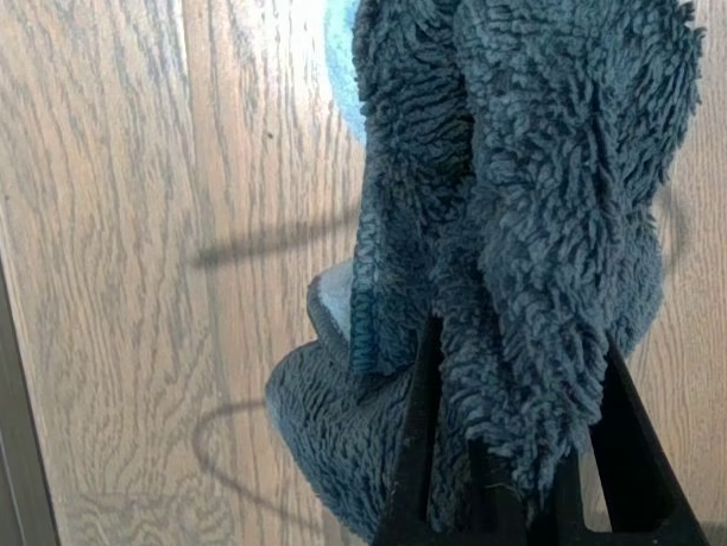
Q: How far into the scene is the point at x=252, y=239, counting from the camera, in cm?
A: Roughly 43.8 cm.
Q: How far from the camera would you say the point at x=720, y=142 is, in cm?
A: Roughly 39.1 cm.
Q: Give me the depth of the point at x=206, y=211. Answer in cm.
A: Roughly 43.5 cm.
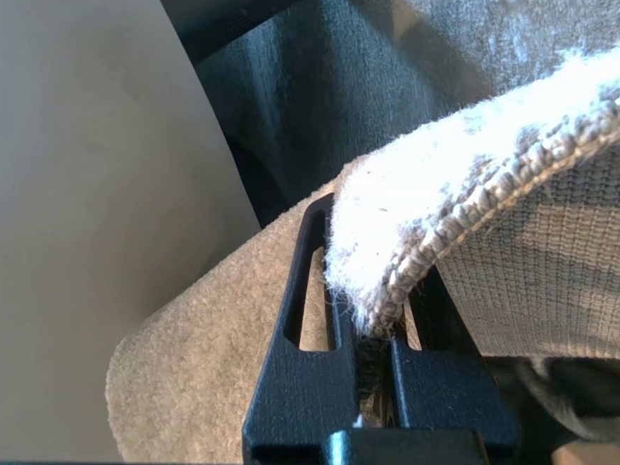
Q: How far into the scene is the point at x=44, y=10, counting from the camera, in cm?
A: Roughly 15.8 cm.
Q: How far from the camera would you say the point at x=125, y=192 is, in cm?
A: Roughly 21.0 cm.
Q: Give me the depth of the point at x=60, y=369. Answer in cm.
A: Roughly 24.1 cm.
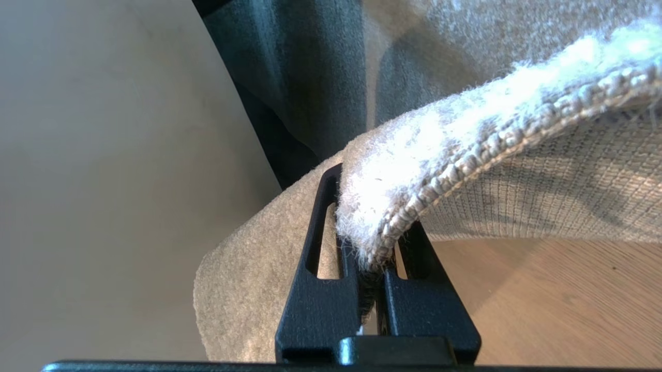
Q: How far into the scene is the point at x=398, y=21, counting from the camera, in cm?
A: Roughly 23.0 cm.
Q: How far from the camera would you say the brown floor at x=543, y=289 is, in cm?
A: Roughly 28.8 cm.
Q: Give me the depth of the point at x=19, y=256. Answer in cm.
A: Roughly 19.0 cm.
